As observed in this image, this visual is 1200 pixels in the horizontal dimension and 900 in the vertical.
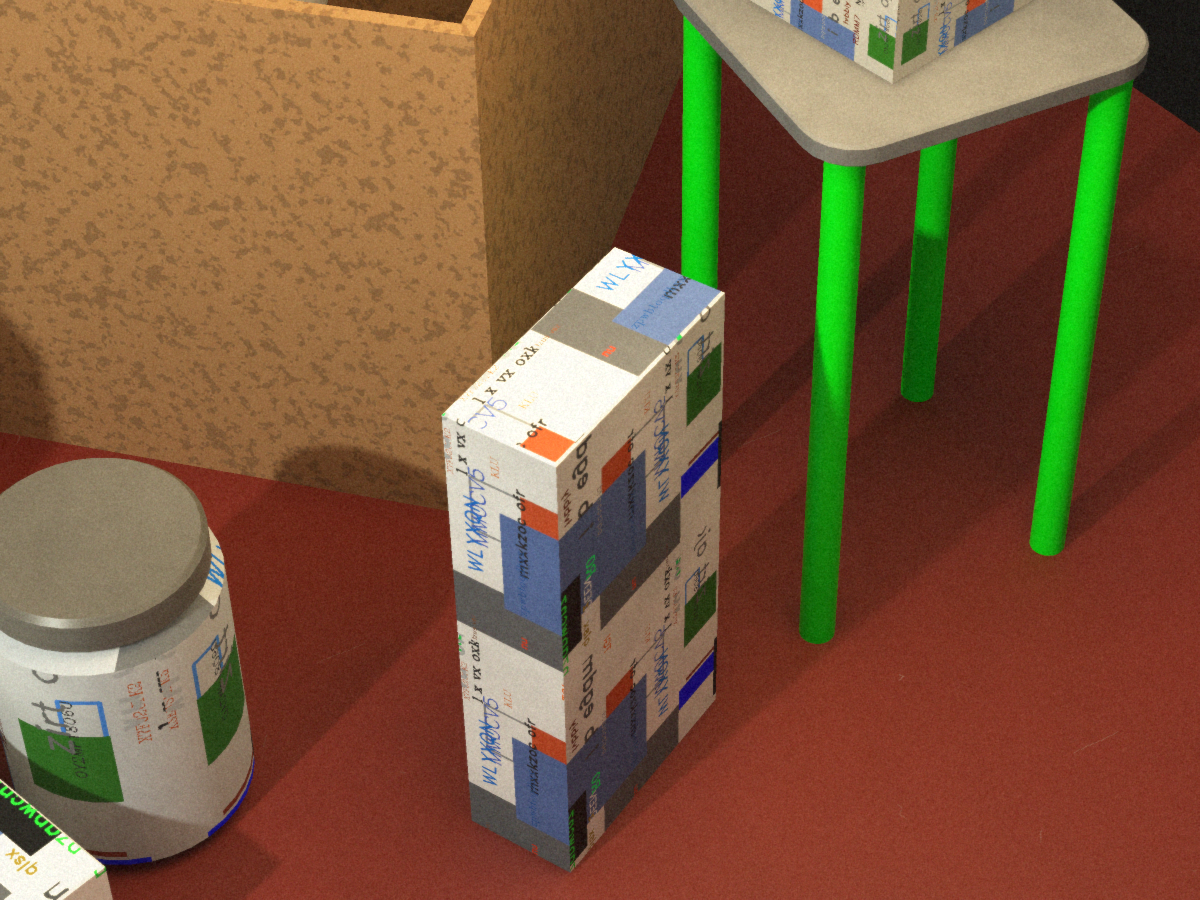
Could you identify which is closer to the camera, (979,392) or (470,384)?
(470,384)

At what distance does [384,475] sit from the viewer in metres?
1.027

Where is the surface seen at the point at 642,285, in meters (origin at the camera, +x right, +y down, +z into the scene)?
(0.013, -0.050, 0.832)

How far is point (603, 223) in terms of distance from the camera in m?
1.120

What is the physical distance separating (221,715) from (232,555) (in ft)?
0.451

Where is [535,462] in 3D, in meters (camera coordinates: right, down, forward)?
(-0.018, 0.004, 0.780)

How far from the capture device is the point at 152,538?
2.801 ft

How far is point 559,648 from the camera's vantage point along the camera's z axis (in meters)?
0.830

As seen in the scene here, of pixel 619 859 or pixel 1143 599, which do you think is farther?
pixel 1143 599

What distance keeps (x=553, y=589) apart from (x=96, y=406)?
0.296 meters

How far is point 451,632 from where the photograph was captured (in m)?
0.986

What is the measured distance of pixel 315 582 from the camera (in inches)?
39.56

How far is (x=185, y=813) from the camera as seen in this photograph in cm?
89.7

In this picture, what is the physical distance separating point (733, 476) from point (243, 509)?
187mm

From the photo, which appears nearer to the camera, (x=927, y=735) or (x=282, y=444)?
(x=927, y=735)

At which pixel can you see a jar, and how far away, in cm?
(119, 660), 84.1 cm

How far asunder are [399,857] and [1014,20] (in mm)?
341

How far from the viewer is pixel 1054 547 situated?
3.303 feet
